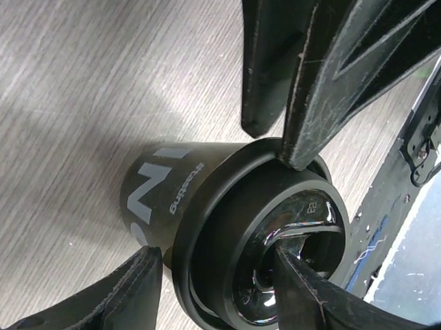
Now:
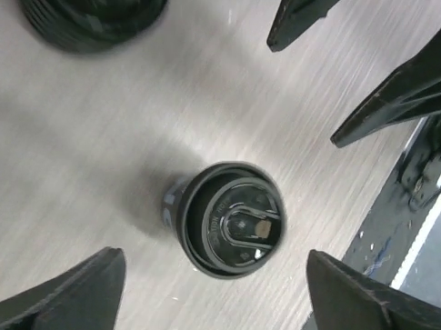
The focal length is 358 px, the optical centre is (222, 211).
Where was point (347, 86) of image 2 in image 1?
hidden
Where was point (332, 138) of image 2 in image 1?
moved
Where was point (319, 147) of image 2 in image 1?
hidden
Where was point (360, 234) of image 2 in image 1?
[359, 214]
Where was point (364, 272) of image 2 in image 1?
[357, 257]
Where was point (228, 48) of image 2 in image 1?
out of view
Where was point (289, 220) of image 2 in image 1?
hidden
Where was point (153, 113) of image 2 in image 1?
[94, 44]
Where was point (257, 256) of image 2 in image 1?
hidden
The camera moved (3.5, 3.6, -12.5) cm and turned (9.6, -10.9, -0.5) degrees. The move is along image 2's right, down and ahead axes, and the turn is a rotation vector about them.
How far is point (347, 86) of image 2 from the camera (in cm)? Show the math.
Match in image 1: hidden, so can't triangulate
Depth by eye ≈ 42.4 cm
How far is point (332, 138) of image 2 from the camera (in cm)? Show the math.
Match in image 1: it moved, so can't triangulate
Depth by eye ≈ 19.5 cm
